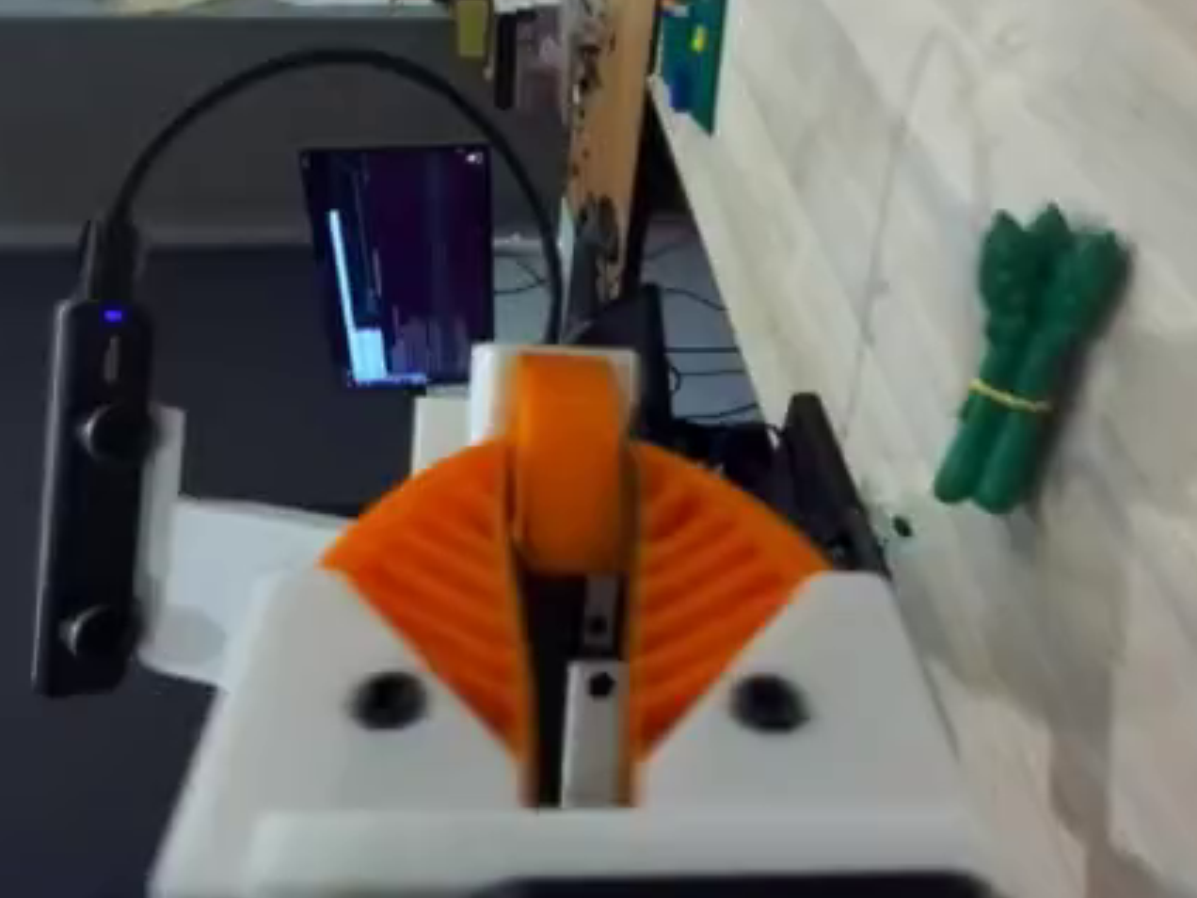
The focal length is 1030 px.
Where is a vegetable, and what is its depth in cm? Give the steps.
Position in the image: (1026, 351)
Edges: (1005, 512), (1063, 216)
Span in the image = √((1063 - 1005)² + (512 - 216)²) = 302 px
True span ≈ 9.2 cm
Depth = focal length × true span / span in the image = 1030 × 9.2 / 302 = 31.4 cm
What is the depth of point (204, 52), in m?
3.366
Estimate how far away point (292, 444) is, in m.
3.216
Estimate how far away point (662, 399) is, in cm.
88.3
